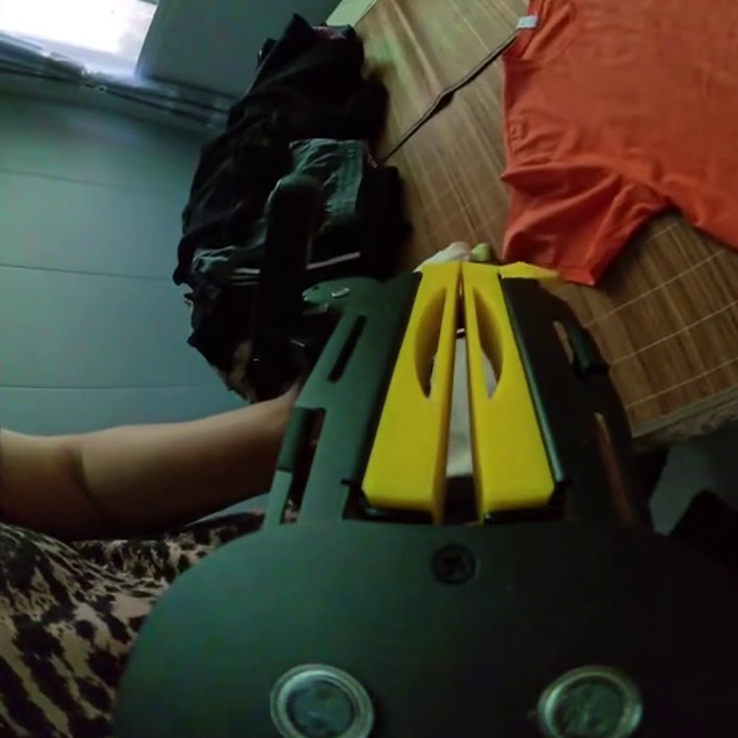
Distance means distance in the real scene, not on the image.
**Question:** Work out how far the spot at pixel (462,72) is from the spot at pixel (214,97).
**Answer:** 73.5 inches

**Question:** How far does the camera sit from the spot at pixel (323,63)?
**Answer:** Estimated at 27.2 inches.

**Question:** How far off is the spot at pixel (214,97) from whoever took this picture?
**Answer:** Estimated at 66.7 inches.

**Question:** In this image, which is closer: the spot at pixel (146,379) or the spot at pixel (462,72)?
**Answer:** That would be the spot at pixel (462,72).

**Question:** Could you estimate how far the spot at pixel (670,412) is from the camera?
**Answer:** 13.5 inches, roughly.

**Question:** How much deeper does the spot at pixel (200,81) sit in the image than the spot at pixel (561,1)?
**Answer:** I'd say 50.0 inches.

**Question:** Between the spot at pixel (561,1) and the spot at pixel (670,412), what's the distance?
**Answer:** They're about 26.1 inches apart.

